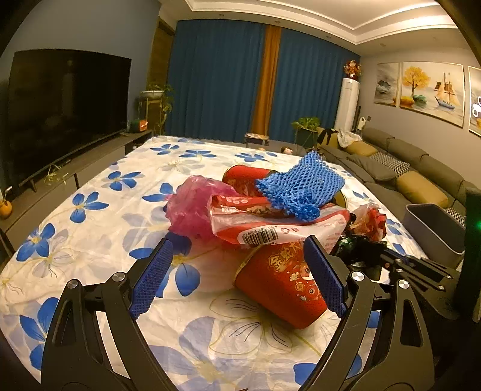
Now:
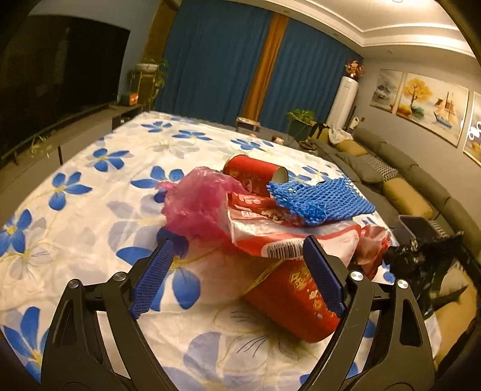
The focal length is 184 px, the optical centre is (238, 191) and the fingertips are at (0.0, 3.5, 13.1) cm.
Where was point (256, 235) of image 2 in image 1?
[232, 225]
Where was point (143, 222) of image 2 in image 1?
[153, 228]
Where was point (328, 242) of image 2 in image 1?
[309, 228]
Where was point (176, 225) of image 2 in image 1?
[177, 227]
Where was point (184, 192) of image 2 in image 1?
[181, 197]
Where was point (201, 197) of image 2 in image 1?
[196, 200]
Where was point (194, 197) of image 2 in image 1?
[190, 201]
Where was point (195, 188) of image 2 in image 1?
[189, 192]
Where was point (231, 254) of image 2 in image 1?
[229, 251]
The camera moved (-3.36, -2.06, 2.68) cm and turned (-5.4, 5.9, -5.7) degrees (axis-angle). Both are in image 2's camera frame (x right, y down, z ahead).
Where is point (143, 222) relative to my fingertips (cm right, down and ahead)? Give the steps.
Same point in image 1: (153, 228)
Lens distortion: large, but it has little effect on this depth
With the camera's turn undone = (153, 228) rotated by (5.4, -5.9, 5.7) degrees = (127, 202)
Parallax in y = 202 - 222 = -20 px
Pixels from centre = 202 - 191 = 11 px
Depth = (focal length · move down - pixels from centre · move ahead) / parallax = (184 · (-2.06) - 11 · 2.68) / (-20) = (-379.04 - 29.48) / (-20) = -408.52 / (-20) = 20.4 cm
Right of the camera ≈ -11.8 cm
Down from the camera ≈ 3.8 cm
From the fingertips = (right, down, depth) - fingertips = (-11.8, 3.8, 20.4) - (0.0, 3.5, 13.1) = (-11.8, 0.3, 7.3) cm
Would the fingertips close on that exact spot? no
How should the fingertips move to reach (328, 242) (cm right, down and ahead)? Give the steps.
Same point in image 1: (309, 228)
Lens distortion: too large to triangulate
Depth ≈ 14.2 cm
Right of the camera ≈ 7.8 cm
Down from the camera ≈ 4.4 cm
From the fingertips = (right, down, depth) - fingertips = (7.8, 4.4, 14.2) - (0.0, 3.5, 13.1) = (7.8, 0.9, 1.1) cm
Would the fingertips close on that exact spot? no
